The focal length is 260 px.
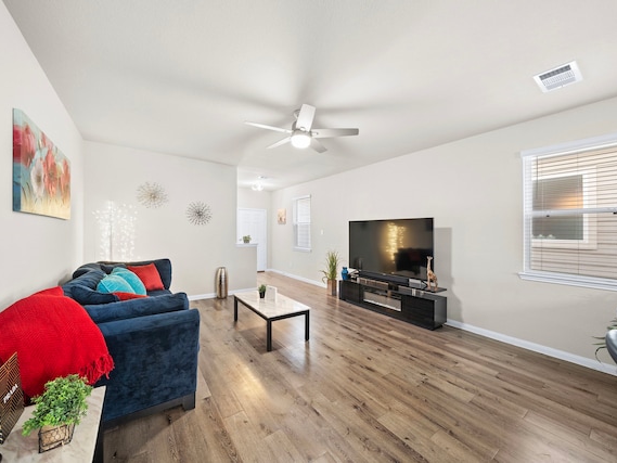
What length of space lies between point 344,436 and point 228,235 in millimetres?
4048

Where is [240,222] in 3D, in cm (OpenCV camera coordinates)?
(-201, -26, 771)

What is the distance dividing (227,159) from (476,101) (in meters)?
3.74

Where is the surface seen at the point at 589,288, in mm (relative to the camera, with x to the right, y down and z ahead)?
(2752, 562, 2572)

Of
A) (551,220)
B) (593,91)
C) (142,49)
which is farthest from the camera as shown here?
(551,220)

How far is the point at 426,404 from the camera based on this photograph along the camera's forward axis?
1986 millimetres

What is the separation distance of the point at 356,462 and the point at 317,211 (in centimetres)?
507

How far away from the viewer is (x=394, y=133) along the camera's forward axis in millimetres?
3340

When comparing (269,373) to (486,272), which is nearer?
(269,373)

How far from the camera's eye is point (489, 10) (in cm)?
150

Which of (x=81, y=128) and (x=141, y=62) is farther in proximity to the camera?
(x=81, y=128)

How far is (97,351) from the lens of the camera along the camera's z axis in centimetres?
143

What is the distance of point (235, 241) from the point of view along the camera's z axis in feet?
17.1

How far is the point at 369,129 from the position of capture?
3204 millimetres

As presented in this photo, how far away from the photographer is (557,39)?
1704 millimetres

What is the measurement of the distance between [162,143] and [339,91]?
288cm

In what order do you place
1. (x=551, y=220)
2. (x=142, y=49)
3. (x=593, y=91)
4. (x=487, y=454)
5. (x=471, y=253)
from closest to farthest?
(x=487, y=454), (x=142, y=49), (x=593, y=91), (x=551, y=220), (x=471, y=253)

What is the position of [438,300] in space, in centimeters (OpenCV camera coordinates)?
(172, 92, 347)

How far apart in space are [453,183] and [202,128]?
3.40 meters

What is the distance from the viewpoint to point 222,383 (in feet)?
7.32

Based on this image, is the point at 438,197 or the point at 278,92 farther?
the point at 438,197

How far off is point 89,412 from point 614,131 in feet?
14.4

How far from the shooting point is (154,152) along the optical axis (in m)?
4.30
